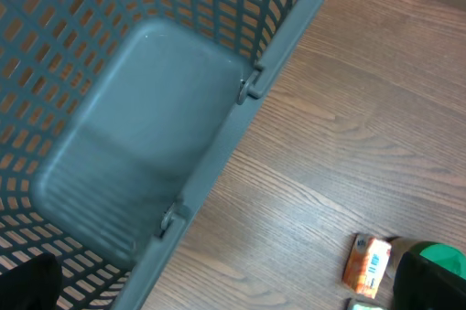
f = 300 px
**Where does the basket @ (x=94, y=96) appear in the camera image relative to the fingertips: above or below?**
above

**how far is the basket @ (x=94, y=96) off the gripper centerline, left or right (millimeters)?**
left by 195

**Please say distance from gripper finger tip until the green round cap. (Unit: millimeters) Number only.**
374

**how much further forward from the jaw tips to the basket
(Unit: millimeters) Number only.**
393

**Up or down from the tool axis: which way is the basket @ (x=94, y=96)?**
down

